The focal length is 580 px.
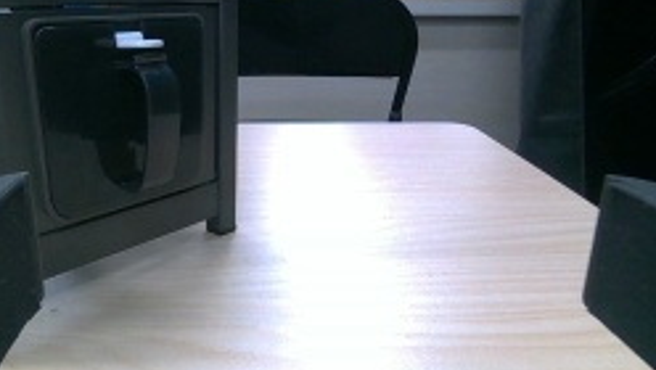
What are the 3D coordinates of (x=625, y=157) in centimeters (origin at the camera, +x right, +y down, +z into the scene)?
(66.3, -6.5, 137.8)

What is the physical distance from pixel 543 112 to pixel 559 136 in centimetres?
6.5

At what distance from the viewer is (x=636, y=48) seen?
52.36 inches

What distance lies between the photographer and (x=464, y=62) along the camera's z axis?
1.65 m

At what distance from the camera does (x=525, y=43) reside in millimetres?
1408

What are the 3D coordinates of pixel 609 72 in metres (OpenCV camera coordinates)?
(0.629, -0.256, 1.367)

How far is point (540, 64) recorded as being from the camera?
1366 millimetres

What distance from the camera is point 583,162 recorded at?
137.5 cm

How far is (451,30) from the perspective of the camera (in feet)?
5.31

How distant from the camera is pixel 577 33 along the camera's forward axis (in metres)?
1.34

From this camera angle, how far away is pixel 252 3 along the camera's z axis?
1.04 meters

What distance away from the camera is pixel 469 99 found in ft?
5.50

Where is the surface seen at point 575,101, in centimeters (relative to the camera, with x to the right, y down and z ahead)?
(55.6, -19.2, 137.3)
